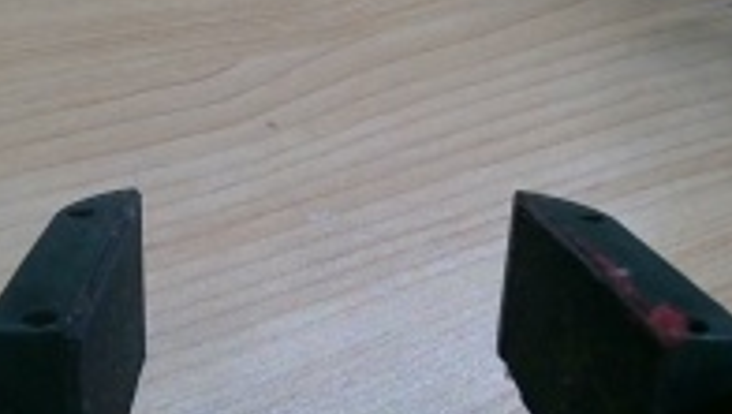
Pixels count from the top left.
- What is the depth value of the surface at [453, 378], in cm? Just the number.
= 15.2
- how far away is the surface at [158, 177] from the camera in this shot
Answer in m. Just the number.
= 0.175
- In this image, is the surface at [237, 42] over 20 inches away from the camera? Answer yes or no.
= no
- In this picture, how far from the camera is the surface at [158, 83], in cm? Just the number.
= 19.7
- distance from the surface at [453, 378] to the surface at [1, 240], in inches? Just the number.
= 3.7
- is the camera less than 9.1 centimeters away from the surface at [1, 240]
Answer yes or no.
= no
